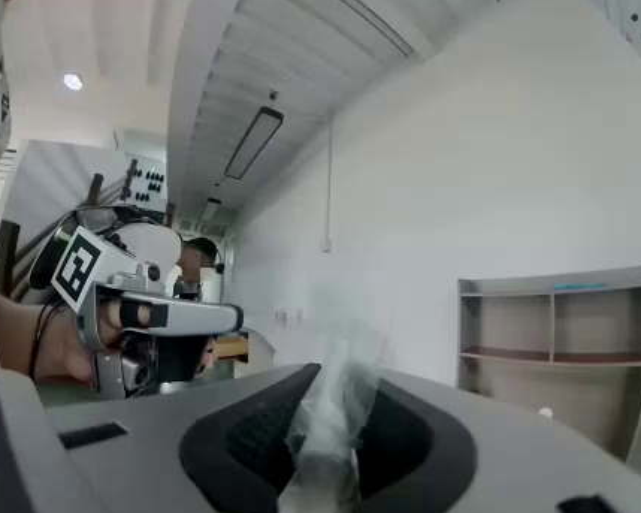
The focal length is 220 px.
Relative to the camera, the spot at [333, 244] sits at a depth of 1.59 m.
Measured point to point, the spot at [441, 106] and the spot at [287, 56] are 1.14 m apart.
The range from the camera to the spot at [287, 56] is 1.31 m.
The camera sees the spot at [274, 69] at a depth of 1.42 m.
